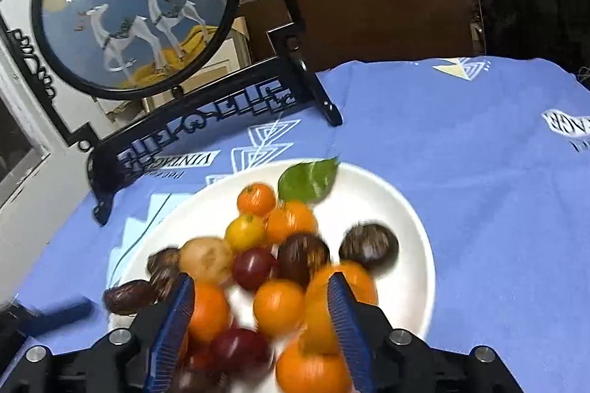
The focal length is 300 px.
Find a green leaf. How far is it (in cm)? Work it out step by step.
Location: (307, 182)
Endpoints: (278, 187), (334, 178)
Apparent size = √((334 - 278)² + (187 - 178)²) = 57 px
Physical size ≈ 5.1 cm
Distance = focal length · physical size / apparent size = 300 · 5.1 / 57 = 26.8 cm
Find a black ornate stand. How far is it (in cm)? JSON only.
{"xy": [280, 82], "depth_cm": 41.7}
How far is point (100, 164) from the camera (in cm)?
42.8
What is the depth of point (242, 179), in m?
0.306
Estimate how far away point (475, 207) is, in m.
0.209
